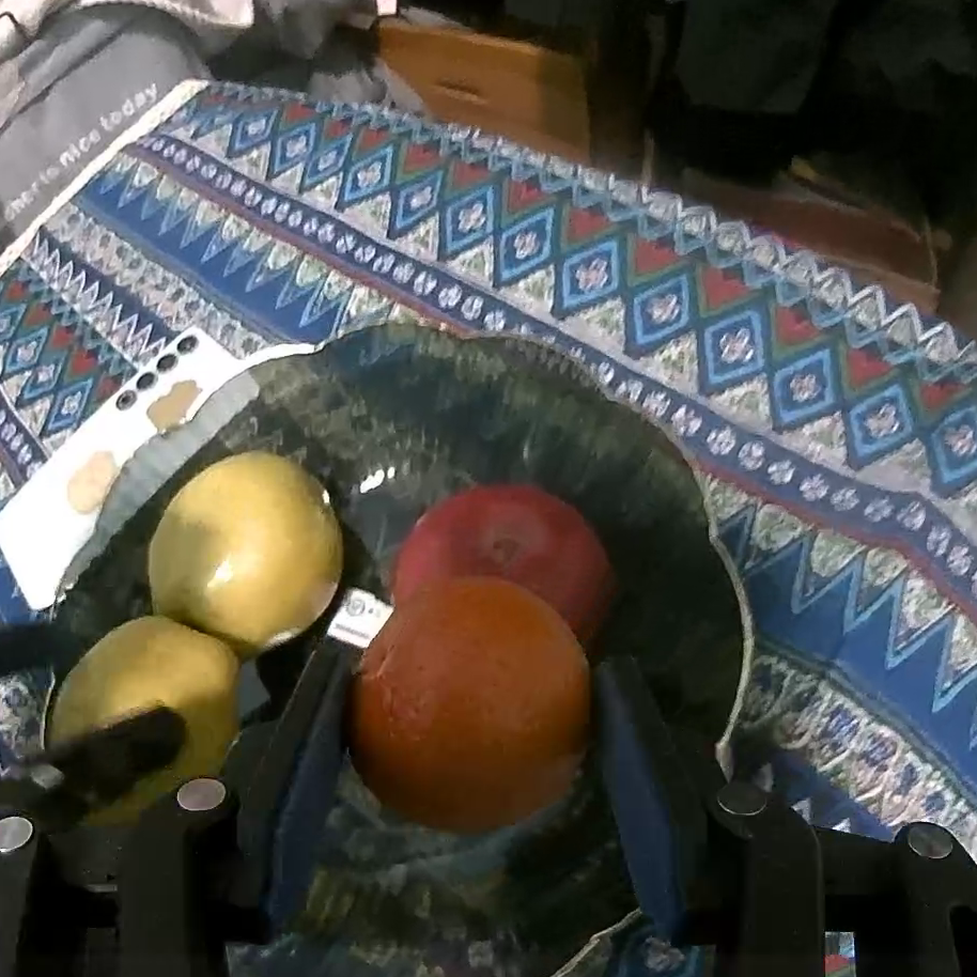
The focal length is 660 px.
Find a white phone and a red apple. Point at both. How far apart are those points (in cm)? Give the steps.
White phone: at (113, 468), depth: about 29.1 cm
Red apple: at (498, 545), depth: about 18.7 cm
Gap in the image plane: about 18.6 cm
Depth gap = 29.1 - 18.7 = 10.4 cm
Total distance = sqrt(gap in the image plane^2 + depth gap^2) = sqrt(18.6^2 + 10.4^2) = 21.3 cm
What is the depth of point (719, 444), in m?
0.247
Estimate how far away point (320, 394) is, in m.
0.293
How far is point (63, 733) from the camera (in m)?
0.155
